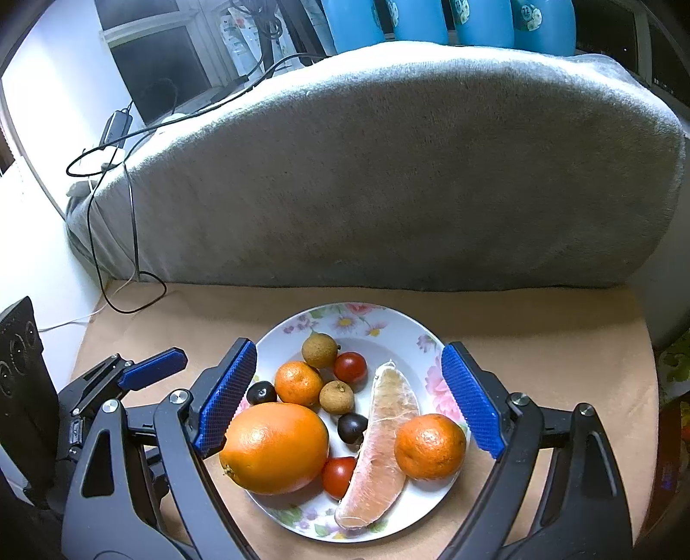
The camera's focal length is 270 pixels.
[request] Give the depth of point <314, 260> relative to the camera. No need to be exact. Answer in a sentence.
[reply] Measured from the camera, point <314, 260> is 23 cm away.
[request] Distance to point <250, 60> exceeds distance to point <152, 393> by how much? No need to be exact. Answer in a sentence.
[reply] Seen from the camera, point <250, 60> lies further off than point <152, 393> by about 24 cm.
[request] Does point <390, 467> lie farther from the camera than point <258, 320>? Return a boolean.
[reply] false
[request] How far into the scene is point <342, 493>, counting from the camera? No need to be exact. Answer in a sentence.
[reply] The scene depth at point <342, 493> is 12 cm.
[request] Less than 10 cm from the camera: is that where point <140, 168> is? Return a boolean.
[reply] false
